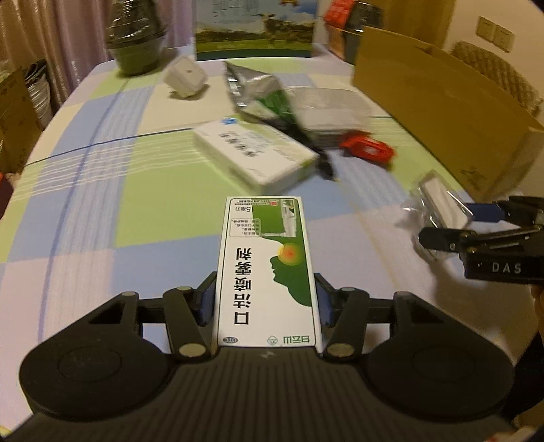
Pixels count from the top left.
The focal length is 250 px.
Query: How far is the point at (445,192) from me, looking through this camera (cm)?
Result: Roughly 18.3 centimeters from the viewpoint.
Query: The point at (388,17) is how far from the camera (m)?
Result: The depth is 0.588 meters.
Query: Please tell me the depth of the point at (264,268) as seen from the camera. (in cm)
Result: Maybe 14.1 centimeters.
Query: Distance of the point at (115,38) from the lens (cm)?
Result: The point at (115,38) sits about 32.3 centimeters away.
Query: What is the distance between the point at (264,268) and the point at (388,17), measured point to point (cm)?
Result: Looks like 93.0 centimeters.
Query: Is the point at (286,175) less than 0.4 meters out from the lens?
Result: Yes.
